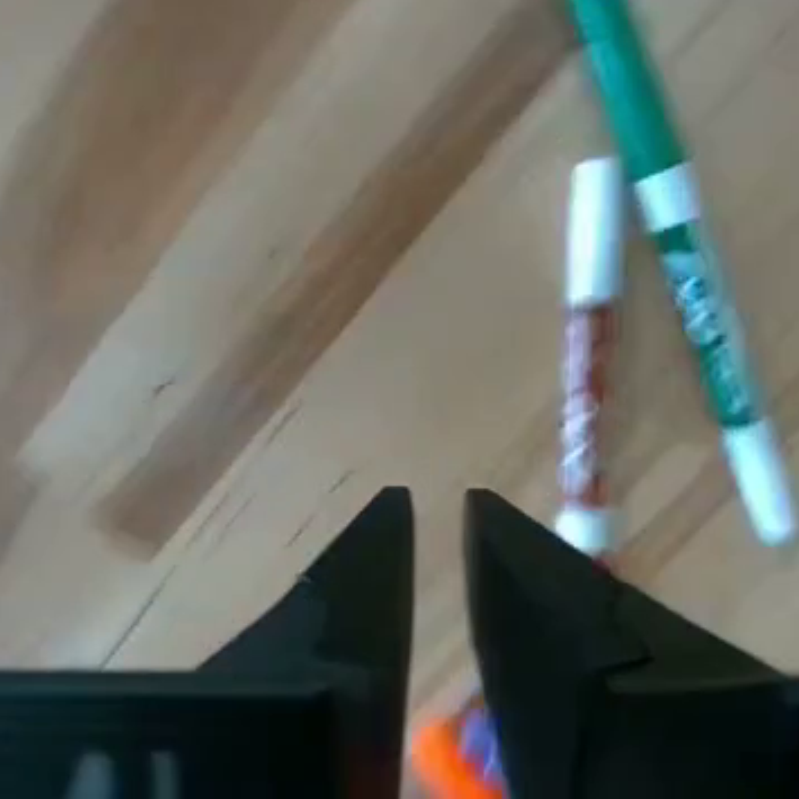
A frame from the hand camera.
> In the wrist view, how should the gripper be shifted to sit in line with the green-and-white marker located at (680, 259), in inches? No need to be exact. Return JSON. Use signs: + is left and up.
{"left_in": -2, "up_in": 1}
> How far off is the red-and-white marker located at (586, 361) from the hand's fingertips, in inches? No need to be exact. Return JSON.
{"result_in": 3}
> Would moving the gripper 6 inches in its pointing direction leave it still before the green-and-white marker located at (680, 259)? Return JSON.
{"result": false}
